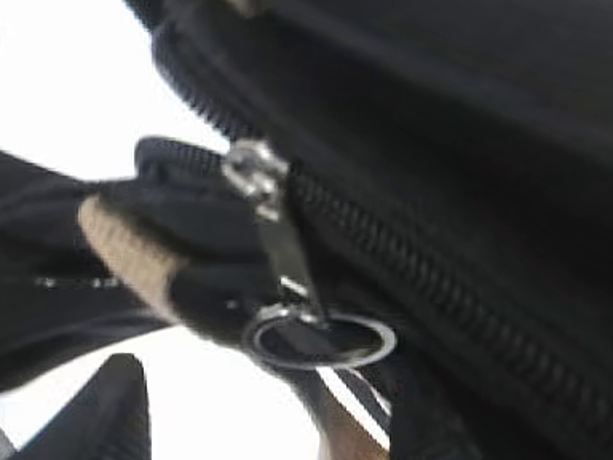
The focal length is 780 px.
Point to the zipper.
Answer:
[294,270]

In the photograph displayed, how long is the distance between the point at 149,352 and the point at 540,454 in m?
0.315

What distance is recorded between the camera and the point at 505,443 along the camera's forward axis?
9.0 centimetres

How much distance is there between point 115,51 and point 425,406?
0.347 meters

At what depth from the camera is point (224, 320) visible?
0.385 feet

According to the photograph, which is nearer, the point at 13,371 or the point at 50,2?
the point at 13,371

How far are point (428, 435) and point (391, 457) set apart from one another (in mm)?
22

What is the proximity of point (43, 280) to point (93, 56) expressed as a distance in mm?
264

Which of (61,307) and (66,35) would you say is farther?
(66,35)

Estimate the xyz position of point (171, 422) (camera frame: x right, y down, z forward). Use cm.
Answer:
(-6.4, 9.2, 37.0)

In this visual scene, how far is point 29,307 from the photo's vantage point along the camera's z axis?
18.1 centimetres

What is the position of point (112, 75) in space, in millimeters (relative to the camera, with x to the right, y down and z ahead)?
(-101, -80, 408)

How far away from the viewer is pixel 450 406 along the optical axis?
97mm

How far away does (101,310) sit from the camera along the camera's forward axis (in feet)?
0.598

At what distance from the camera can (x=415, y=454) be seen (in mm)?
106

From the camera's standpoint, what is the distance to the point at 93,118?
41.8cm

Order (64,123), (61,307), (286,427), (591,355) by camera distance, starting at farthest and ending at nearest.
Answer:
1. (64,123)
2. (286,427)
3. (61,307)
4. (591,355)

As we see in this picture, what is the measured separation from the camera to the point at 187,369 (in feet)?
1.197
